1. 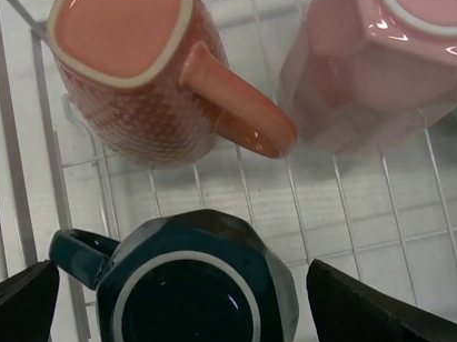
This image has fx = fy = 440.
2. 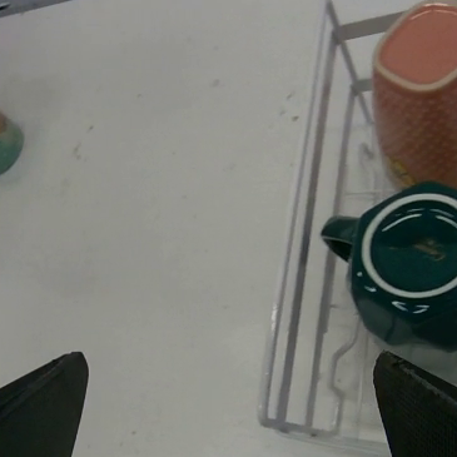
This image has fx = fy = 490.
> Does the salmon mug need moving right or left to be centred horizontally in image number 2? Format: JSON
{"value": "left"}
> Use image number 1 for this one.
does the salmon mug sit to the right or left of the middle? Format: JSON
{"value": "left"}
